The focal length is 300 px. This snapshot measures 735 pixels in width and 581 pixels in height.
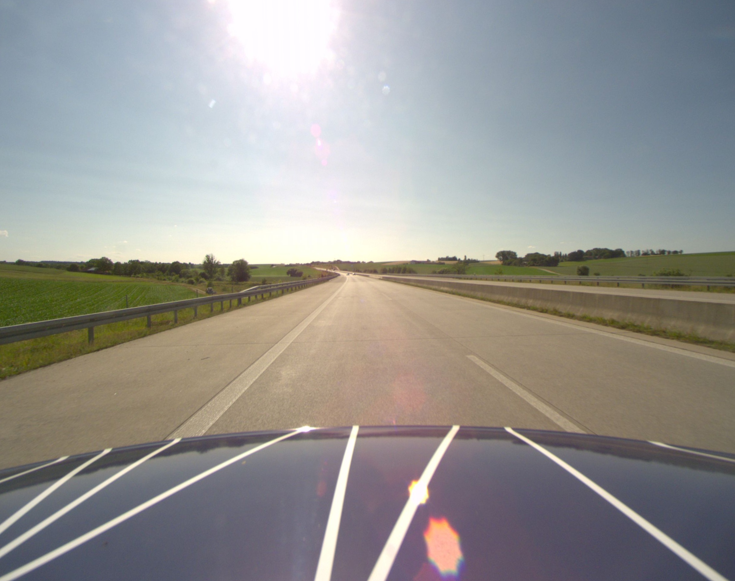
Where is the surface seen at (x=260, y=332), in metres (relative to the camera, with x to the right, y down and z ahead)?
(-3.21, 1.25, 8.75)

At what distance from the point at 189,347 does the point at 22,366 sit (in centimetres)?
299

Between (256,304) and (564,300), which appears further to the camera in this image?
(256,304)

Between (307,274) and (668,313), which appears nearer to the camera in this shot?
(668,313)

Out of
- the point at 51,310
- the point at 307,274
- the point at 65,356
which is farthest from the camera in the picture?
the point at 307,274

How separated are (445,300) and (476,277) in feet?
126

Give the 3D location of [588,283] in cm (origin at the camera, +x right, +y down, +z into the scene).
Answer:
(2166, -69, 3004)

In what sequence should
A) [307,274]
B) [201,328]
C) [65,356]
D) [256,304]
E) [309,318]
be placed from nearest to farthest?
[65,356]
[201,328]
[309,318]
[256,304]
[307,274]

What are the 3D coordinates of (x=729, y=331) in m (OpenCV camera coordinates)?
(6.54, 0.73, 5.68)

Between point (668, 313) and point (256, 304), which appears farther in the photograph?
point (256, 304)

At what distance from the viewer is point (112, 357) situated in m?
6.39

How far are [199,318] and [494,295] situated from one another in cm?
1332

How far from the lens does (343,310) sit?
13358mm

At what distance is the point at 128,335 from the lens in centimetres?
917

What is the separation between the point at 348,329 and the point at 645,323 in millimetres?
7241

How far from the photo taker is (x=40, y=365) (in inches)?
231

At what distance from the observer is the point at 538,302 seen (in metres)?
11.3

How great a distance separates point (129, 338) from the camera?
8.51m

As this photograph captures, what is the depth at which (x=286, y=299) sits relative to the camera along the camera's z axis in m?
20.4

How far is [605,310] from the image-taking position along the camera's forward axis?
8.35 meters

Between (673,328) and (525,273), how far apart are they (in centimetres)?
3765

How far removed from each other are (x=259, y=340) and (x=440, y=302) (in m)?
10.4

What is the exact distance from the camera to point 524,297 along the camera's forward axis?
12.3 metres
